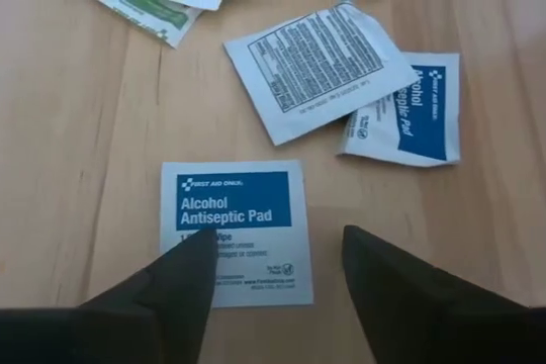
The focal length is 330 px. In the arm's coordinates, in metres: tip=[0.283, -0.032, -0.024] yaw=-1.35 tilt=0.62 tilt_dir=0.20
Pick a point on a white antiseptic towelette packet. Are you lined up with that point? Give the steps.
White antiseptic towelette packet: pixel (241, 197)
Spot straight below the gripper: (282, 239)
Gap right in the image ≈ -0.014 m
Gap up in the image ≈ 0.011 m
Image right, in the arm's axes = (cos(yaw), sin(yaw)) = (cos(-1.35), sin(-1.35)) = (0.219, -0.976)
Image up, in the arm's axes = (-sin(yaw), cos(yaw)) = (0.976, 0.219)
Move = gap right × image right + gap up × image up = -0.014 × (0.219, -0.976) + 0.011 × (0.976, 0.219) = (0.008, 0.016) m
New position = tip + move = (0.283, -0.032) + (0.008, 0.016) = (0.291, -0.016) m
Length of the move = √(0.008² + 0.016²) = 0.018 m
Lined up (within 0.02 m)? 0.018 < 0.02, so yes
